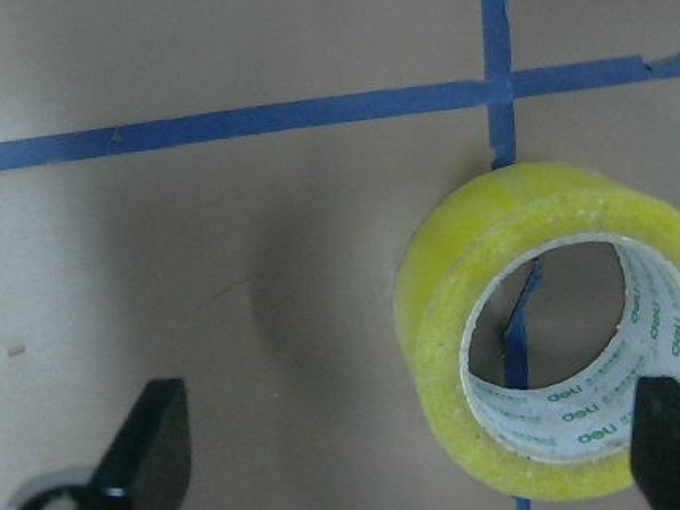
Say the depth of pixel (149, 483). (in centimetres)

12.1 centimetres

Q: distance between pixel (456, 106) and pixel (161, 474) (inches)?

7.1 inches

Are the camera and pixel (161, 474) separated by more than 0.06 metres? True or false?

true

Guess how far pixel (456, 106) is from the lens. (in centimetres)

26.7 centimetres

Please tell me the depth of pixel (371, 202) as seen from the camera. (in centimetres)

27.6 centimetres

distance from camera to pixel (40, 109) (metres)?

0.257 metres

